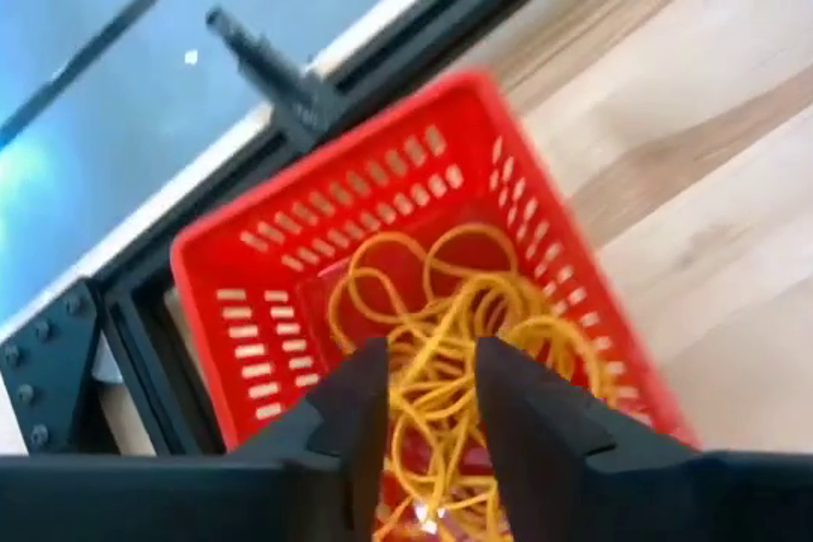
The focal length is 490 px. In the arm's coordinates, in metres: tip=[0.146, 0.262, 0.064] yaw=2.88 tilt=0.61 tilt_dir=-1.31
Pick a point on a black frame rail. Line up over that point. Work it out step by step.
Black frame rail: at (134, 300)
Spot straight below the gripper: (488, 360)
Error right in the image: about -0.145 m
Error up in the image: about 0.025 m
Image right, in the arm's axes = (cos(yaw), sin(yaw)) = (cos(2.88), sin(2.88)) = (-0.966, 0.259)
Image up, in the arm's axes = (-sin(yaw), cos(yaw)) = (-0.259, -0.966)
Move = error right * image right + error up * image up = -0.145 * (-0.966, 0.259) + 0.025 * (-0.259, -0.966) = (0.134, -0.062) m
Goal = tip + move = (0.146, 0.262) + (0.134, -0.062) = (0.280, 0.200) m
Length of the move = sqrt(0.134^2 + (-0.062)^2) = 0.148 m
Lined up before moving (within 0.02 m)? 0.148 >= 0.02, so no
